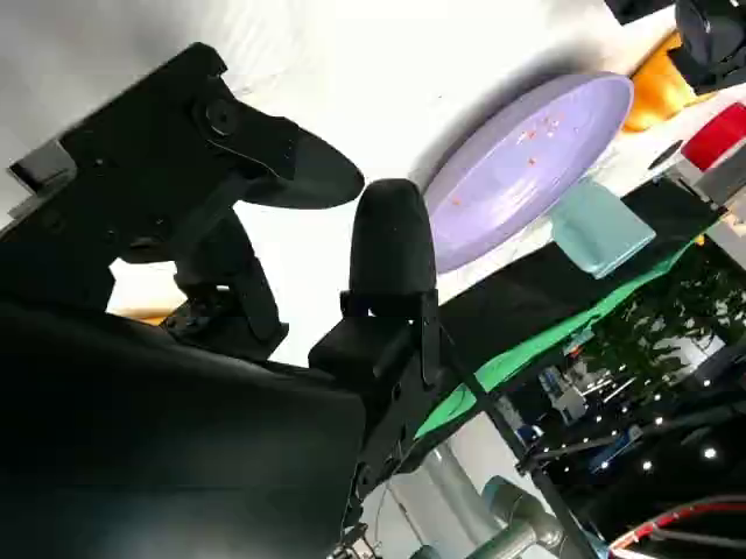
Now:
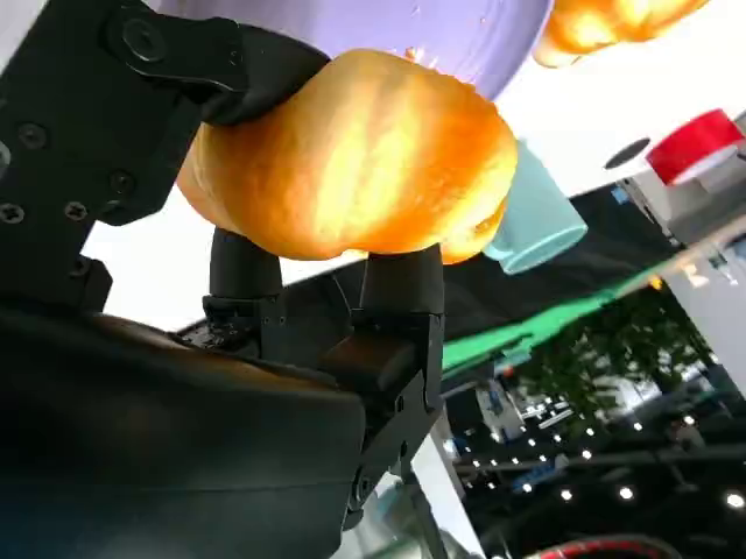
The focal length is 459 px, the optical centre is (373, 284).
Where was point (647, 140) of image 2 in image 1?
[680, 141]
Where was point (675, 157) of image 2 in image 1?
[708, 148]
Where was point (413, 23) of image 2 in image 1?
[536, 144]
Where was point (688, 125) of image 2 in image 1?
[713, 121]
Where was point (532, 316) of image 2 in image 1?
[600, 299]
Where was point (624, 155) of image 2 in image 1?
[663, 157]
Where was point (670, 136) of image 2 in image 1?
[699, 133]
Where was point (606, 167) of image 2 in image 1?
[649, 168]
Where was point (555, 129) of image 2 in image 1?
[612, 161]
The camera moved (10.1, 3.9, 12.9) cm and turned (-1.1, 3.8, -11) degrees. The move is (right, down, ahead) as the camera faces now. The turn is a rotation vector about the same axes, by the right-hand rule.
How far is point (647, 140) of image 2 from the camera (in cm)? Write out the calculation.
Match in image 1: (680, 141)
Lens distortion: small
Without the rotation = (680, 141) rotated by (1.1, -3.8, 11) degrees = (660, 194)
Shift in y = 194 - 140 = 54 px
Pixels from centre = 194 - 284 = -90 px
Depth = (focal length × move down - pixels from centre × move ahead) / shift = (459 × 3.9 - (-90) × 12.9) / 54 = (1790.1 - (-1161)) / 54 = 2951.1 / 54 = 54.6 cm
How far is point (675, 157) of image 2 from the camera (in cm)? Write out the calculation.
Match in image 1: (708, 148)
Lens distortion: small
Without the rotation = (708, 148) rotated by (1.1, -3.8, 11) degrees = (684, 206)
Shift in y = 206 - 157 = 49 px
Pixels from centre = 206 - 284 = -78 px
Depth = (focal length × move down - pixels from centre × move ahead) / shift = (459 × 3.9 - (-78) × 12.9) / 49 = (1790.1 - (-1006.2)) / 49 = 2796.3 / 49 = 57.1 cm
